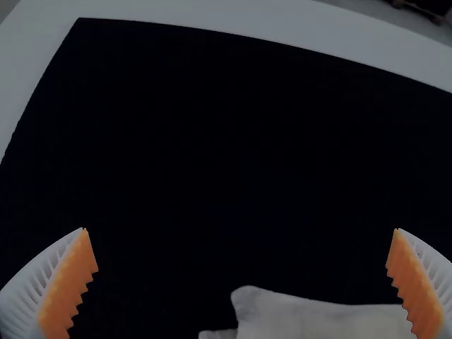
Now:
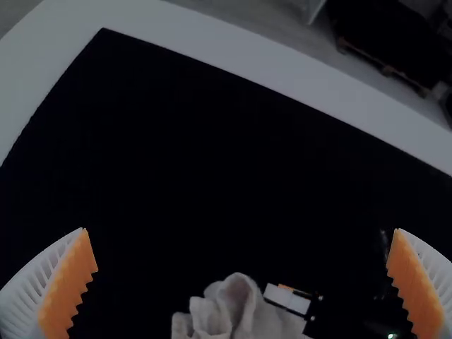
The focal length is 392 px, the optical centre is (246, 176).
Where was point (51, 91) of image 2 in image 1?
[31, 100]
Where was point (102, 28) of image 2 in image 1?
[79, 18]
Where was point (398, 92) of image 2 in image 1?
[413, 23]
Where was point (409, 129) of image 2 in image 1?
[433, 61]
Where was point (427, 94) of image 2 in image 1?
[441, 21]
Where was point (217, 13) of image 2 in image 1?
out of view
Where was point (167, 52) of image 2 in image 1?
[154, 26]
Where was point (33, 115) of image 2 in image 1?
[15, 131]
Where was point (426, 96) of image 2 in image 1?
[440, 23]
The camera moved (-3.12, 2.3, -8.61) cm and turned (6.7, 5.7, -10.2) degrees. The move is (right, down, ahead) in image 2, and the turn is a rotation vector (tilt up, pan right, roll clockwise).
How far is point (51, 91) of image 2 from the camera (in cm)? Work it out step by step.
In image 1: (31, 100)
Lens distortion: too large to triangulate
Depth ≈ 58.1 cm
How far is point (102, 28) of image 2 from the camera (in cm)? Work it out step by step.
In image 1: (79, 18)
Lens distortion: too large to triangulate
Depth ≈ 74.4 cm
